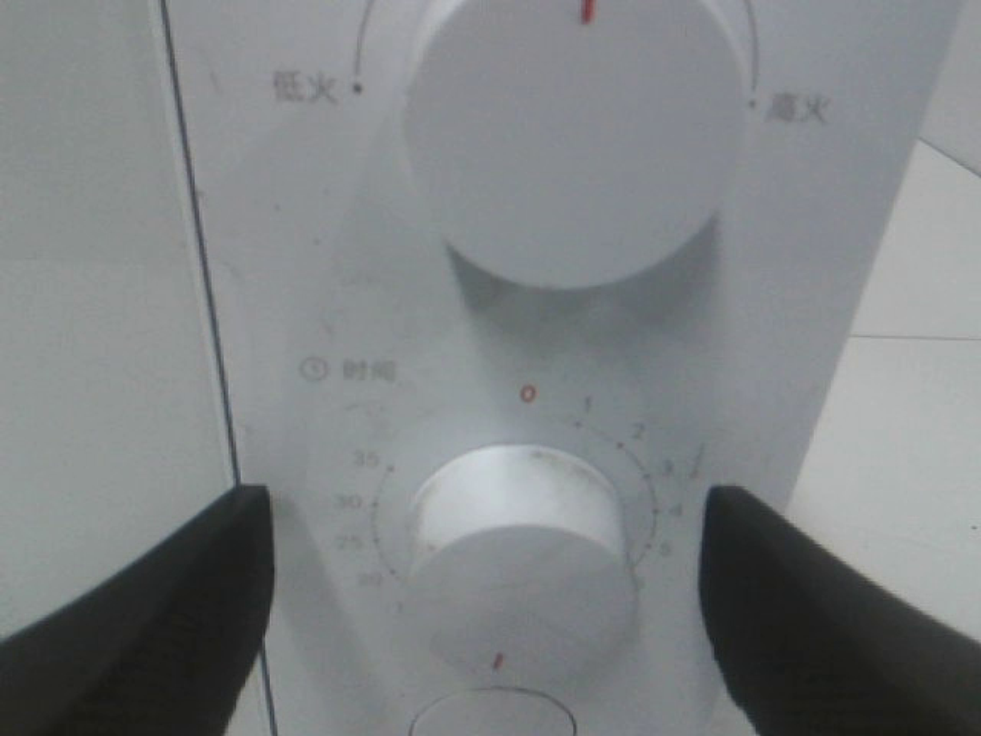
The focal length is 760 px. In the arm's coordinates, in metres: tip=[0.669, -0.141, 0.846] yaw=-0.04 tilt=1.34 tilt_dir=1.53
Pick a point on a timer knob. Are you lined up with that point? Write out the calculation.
Timer knob: pixel (521, 537)
Going straight down, the gripper lands at: (492, 536)
Error right in the image ≈ 0.004 m
Error up in the image ≈ -0.005 m
Image right, in the arm's axes = (cos(yaw), sin(yaw)) = (cos(-0.04), sin(-0.04)) = (0.999, -0.040)
Image up, in the arm's axes = (-sin(yaw), cos(yaw)) = (0.040, 0.999)
Move = error right * image right + error up * image up = 0.004 * (0.999, -0.040) + (-0.005) * (0.040, 0.999) = (0.004, -0.005) m
Goal = tip + move = (0.669, -0.141) + (0.004, -0.005) = (0.673, -0.146) m
Length of the move = sqrt(0.004^2 + (-0.005)^2) = 0.006 m
Lined up (within 0.02 m)? 0.006 < 0.02, so yes
